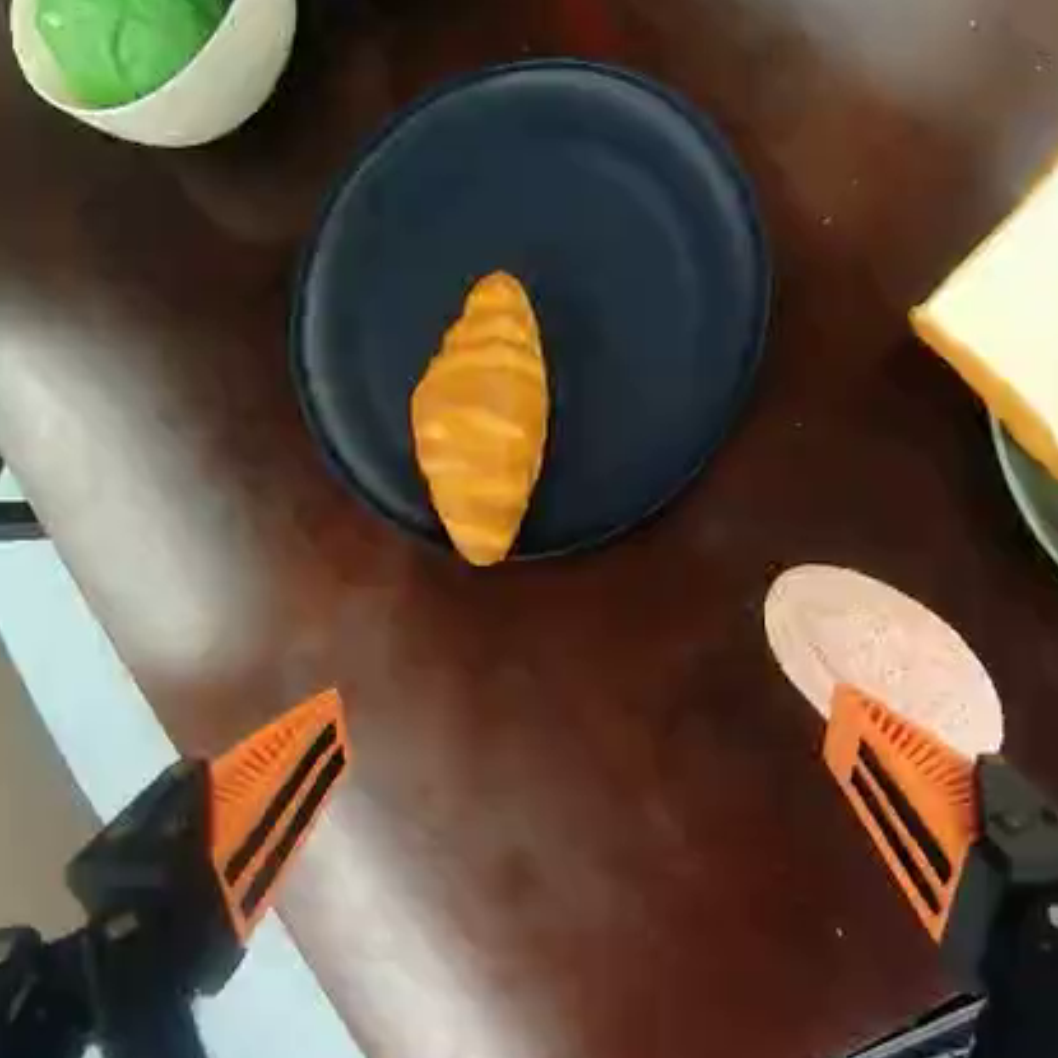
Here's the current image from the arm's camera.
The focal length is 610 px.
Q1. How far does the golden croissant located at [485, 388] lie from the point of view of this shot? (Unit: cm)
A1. About 28 centimeters from the camera.

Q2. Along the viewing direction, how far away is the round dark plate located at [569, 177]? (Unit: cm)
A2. About 32 centimeters from the camera.

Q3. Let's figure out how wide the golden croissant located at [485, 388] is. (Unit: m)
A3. The golden croissant located at [485, 388]: about 0.06 meters.

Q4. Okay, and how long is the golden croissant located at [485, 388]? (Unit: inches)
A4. I'd put the golden croissant located at [485, 388] at 5 inches.

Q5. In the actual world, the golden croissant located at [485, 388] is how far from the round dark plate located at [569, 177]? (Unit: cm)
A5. That's roughly 14 centimeters.

